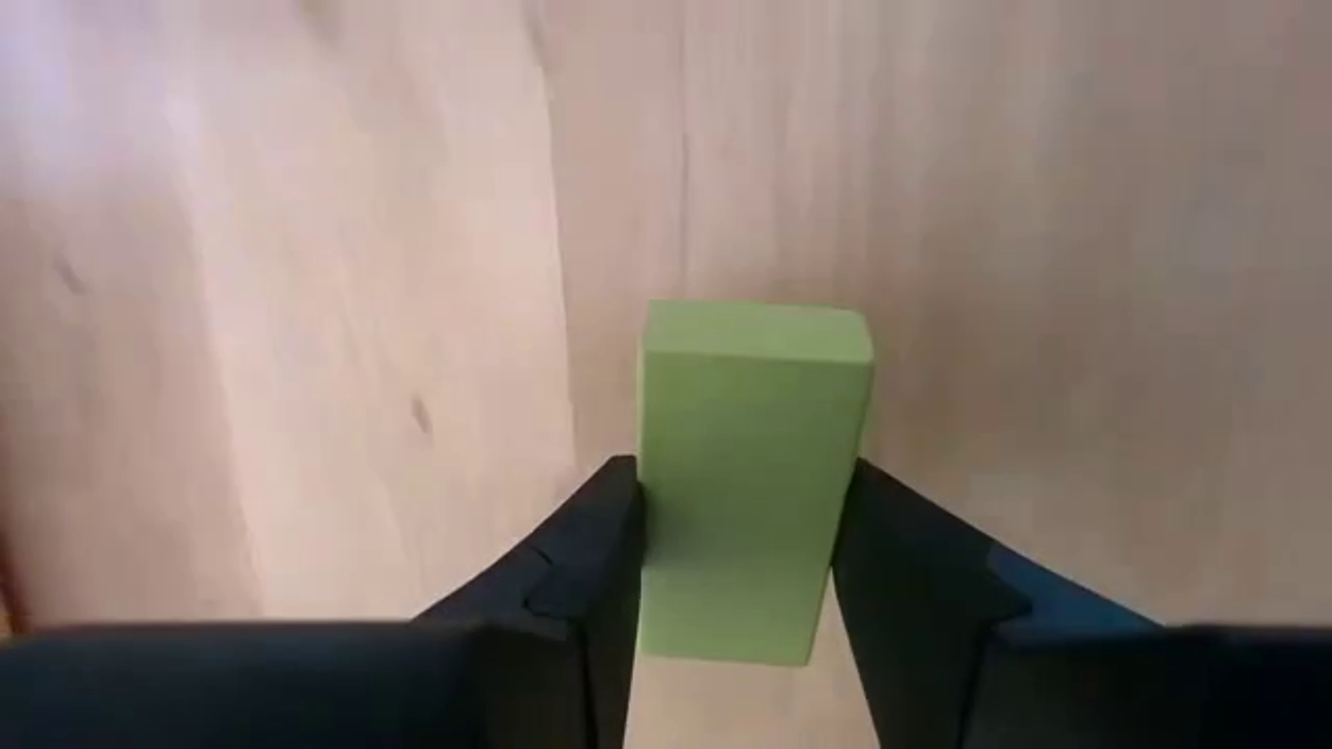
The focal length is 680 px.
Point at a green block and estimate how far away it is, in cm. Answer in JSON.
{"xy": [756, 373], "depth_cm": 8.4}
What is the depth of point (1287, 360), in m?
0.116
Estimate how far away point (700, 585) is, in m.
0.101
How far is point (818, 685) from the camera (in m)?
0.147
